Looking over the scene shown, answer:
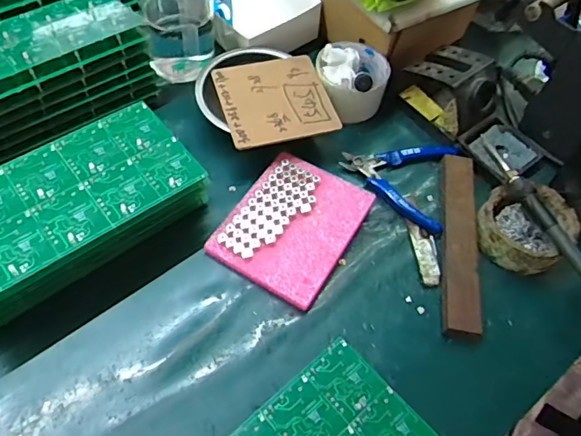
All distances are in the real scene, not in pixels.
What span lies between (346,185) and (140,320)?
0.24 metres

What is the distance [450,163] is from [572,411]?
0.48 metres

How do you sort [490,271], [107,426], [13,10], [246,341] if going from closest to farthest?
[107,426] → [246,341] → [490,271] → [13,10]

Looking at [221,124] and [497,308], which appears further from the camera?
[221,124]

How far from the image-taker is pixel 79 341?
1.362ft

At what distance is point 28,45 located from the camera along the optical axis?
47.2 centimetres

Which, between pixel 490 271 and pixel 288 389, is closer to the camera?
pixel 288 389

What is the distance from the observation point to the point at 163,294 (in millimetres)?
444

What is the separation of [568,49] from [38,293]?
533 millimetres

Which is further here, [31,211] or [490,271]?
[490,271]

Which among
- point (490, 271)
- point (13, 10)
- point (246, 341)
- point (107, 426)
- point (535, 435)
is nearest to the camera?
point (107, 426)

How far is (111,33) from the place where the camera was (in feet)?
1.60

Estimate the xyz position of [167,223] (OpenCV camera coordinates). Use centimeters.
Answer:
(-11.5, 0.6, 45.9)

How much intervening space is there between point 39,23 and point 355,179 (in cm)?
36.5

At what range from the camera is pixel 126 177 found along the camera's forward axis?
1.362 ft

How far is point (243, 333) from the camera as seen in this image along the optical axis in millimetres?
426

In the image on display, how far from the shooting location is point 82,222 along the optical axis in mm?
386

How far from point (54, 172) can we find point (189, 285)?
0.495 feet

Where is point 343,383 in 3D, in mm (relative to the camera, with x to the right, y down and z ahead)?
(43, 133, 401)

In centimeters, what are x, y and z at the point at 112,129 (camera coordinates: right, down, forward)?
(-16.1, -8.0, 44.4)

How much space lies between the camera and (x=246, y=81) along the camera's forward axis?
0.54 metres

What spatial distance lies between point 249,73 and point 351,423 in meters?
0.37

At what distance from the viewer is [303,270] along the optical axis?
0.45m
